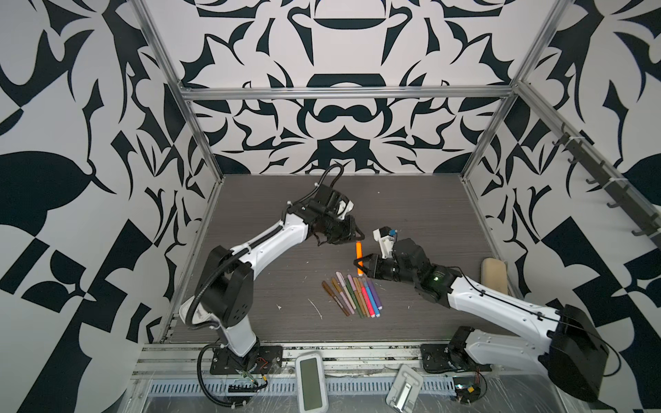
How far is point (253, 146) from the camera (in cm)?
115.4
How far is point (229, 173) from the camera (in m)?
1.269
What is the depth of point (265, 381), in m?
0.702
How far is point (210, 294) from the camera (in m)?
0.475
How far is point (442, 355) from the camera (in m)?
0.752
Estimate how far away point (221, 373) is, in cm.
72.8
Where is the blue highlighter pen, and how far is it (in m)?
(377, 314), 0.824 m
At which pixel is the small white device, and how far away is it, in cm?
(403, 393), 68.3 cm
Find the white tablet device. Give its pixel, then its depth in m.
(312, 377), 0.687 m
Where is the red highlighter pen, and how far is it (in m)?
(362, 286), 0.882 m
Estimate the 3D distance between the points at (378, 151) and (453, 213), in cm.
42.2
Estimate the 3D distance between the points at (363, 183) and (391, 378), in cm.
77.5
